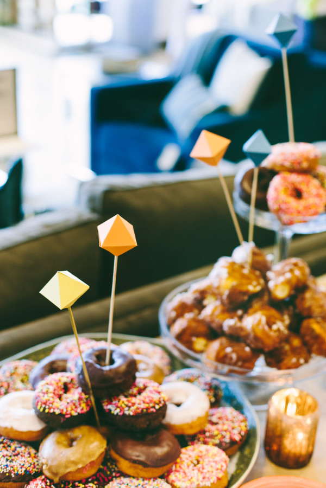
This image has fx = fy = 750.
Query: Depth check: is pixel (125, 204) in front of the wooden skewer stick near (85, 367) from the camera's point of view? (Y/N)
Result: N.
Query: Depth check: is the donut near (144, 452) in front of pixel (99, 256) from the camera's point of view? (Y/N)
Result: Y.
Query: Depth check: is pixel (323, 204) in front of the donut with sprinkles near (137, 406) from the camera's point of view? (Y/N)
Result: N.
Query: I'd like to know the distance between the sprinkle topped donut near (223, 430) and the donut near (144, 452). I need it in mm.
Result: About 134mm.
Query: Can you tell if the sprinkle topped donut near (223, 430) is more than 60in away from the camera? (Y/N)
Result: N.
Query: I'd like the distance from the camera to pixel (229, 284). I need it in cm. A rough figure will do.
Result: About 106cm.
